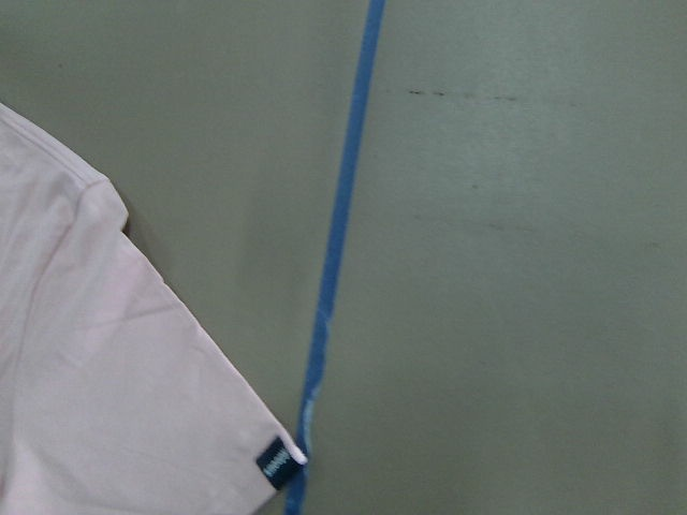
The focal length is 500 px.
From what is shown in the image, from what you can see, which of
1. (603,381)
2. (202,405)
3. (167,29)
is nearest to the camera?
(603,381)

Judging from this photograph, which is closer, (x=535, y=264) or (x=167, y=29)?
(x=535, y=264)

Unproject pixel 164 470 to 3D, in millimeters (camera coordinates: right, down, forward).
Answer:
(-101, 121, 279)

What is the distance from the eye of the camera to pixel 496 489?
0.840 feet

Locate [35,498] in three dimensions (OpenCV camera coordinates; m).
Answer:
(-0.176, 0.139, 0.282)

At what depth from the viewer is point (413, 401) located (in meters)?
0.271

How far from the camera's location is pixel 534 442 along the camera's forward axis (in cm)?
25.9

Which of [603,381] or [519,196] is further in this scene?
[519,196]

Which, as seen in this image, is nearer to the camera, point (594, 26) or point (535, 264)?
point (535, 264)

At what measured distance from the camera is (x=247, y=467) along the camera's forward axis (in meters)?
0.274

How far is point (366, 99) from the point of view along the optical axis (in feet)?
1.031

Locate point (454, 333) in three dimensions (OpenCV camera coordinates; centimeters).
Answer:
(6.1, 4.3, 27.6)

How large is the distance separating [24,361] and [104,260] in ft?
0.249

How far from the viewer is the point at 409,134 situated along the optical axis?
30.5cm

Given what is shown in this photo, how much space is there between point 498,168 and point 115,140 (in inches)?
9.77

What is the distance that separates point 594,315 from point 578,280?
0.068ft

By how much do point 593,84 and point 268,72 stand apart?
20.2 centimetres

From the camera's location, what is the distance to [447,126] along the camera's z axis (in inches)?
11.96

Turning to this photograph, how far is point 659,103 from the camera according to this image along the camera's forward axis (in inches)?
11.43

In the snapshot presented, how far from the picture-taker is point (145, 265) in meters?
0.308

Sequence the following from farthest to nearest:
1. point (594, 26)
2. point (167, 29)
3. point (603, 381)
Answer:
point (167, 29)
point (594, 26)
point (603, 381)

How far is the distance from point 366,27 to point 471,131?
0.329 ft
